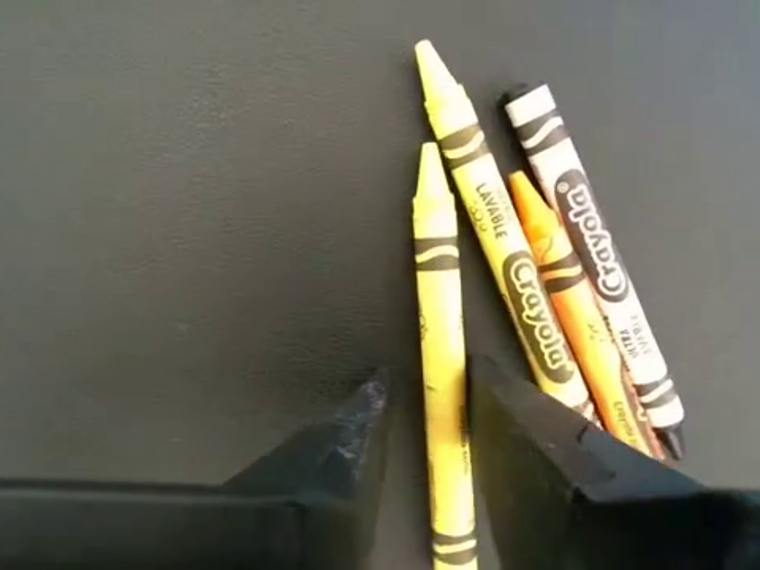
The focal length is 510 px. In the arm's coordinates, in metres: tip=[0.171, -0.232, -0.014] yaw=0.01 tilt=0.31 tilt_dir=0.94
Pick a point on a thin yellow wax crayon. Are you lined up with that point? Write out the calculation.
Thin yellow wax crayon: at (439, 349)
Where the gripper would land: (411, 379)
Offset right in the image ≈ 0.004 m
Offset up in the image ≈ 0.008 m
Image right, in the arm's axes = (cos(yaw), sin(yaw)) = (cos(0.01), sin(0.01)) = (1.000, 0.010)
Image up, in the arm's axes = (-sin(yaw), cos(yaw)) = (-0.010, 1.000)
Move = offset right × image right + offset up × image up = 0.004 × (1.000, 0.010) + 0.008 × (-0.010, 1.000) = (0.004, 0.008) m
Goal = tip + move = (0.171, -0.232) + (0.004, 0.008) = (0.175, -0.224) m
Distance to move = √(0.004² + 0.008²) = 0.009 m
Lined up (within 0.02 m)? 0.009 < 0.02, so yes
